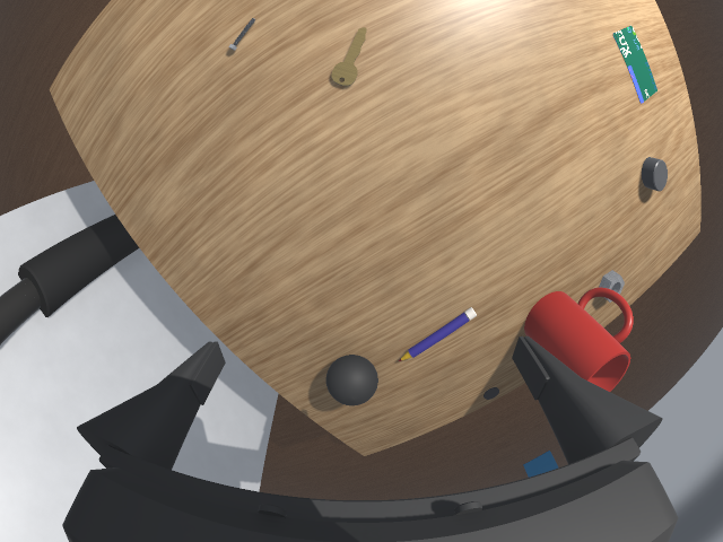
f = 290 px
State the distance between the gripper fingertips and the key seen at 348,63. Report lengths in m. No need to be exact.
The key seen at 348,63 is 0.20 m away.
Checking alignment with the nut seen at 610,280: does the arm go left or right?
right
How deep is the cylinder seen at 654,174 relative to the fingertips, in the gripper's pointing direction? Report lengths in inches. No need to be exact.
Approx. 6 in.
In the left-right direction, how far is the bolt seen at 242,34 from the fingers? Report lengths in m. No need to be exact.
0.09 m left.
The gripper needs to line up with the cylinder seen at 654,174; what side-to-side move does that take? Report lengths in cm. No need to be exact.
Just about 32 cm right.
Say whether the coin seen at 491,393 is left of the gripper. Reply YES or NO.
NO
